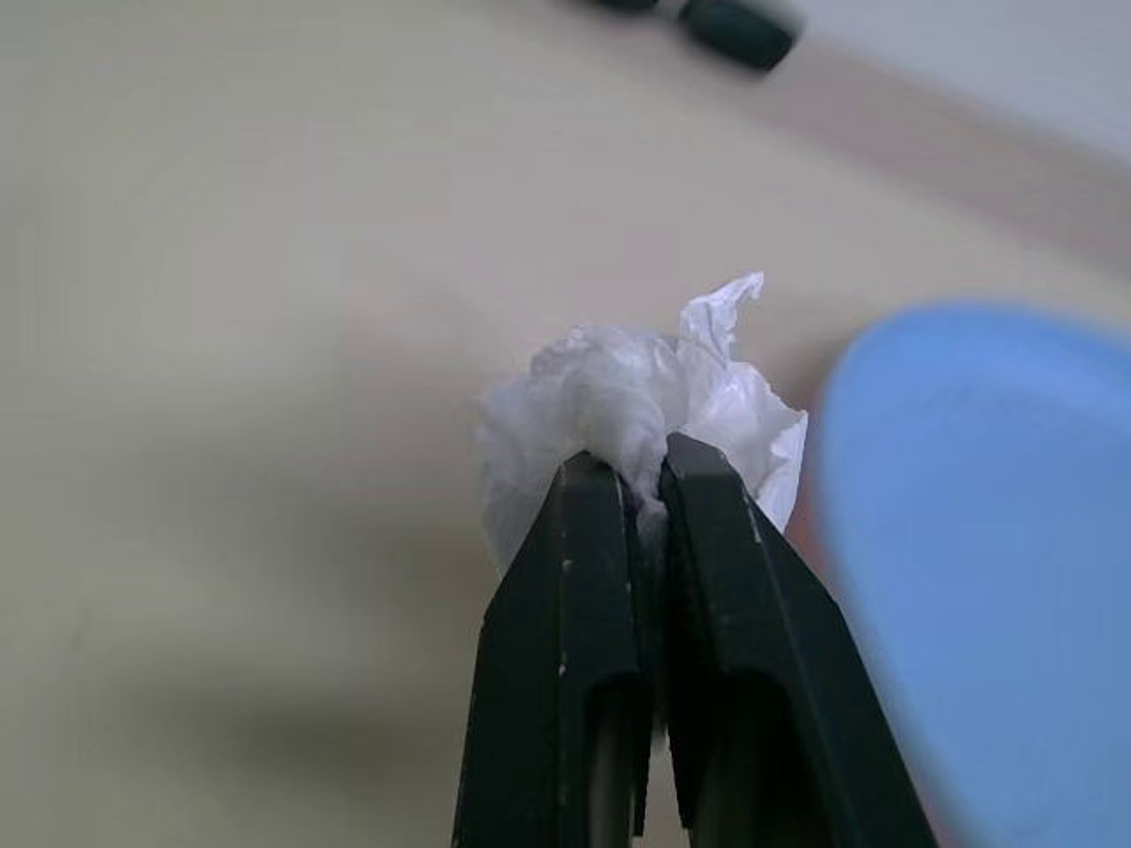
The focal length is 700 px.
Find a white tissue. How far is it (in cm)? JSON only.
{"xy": [607, 393], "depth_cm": 8.9}
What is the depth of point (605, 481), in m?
0.076
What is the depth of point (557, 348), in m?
0.103
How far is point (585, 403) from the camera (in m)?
0.091
